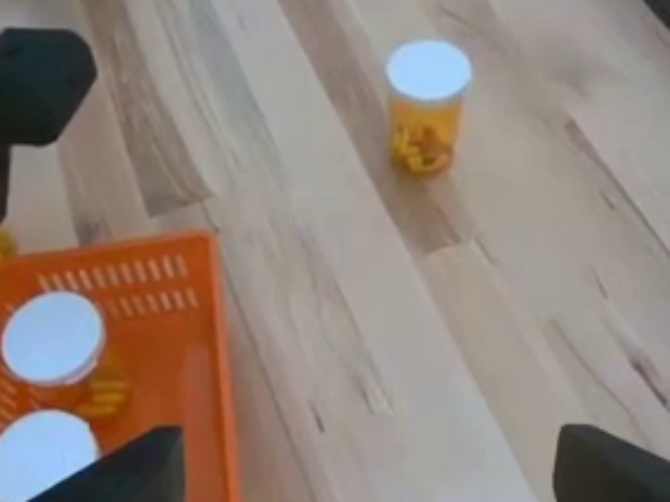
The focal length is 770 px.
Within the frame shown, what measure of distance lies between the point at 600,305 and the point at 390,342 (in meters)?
0.11

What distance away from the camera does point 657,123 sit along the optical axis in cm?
47.8

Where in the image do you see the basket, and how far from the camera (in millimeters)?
(161, 342), 403 millimeters

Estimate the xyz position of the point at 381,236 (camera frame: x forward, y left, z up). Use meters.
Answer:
(0.439, -0.026, 0.007)

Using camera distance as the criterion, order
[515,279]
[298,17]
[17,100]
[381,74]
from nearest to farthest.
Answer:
[17,100] < [515,279] < [381,74] < [298,17]

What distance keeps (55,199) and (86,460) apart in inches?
8.39

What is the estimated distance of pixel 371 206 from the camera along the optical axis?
451mm

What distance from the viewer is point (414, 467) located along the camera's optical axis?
0.36 meters

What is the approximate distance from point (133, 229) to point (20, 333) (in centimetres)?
12.8

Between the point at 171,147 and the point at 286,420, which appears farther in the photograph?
the point at 171,147

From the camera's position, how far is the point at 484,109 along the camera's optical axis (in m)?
0.49

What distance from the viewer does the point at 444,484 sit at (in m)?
0.36

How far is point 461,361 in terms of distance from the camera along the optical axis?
1.289ft

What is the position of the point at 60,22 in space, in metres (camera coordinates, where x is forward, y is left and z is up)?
(0.555, 0.197, 0.163)

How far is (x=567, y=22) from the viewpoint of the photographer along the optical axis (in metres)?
0.53

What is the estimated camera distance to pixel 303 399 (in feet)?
1.26

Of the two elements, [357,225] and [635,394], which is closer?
[635,394]

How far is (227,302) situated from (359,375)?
0.09 m
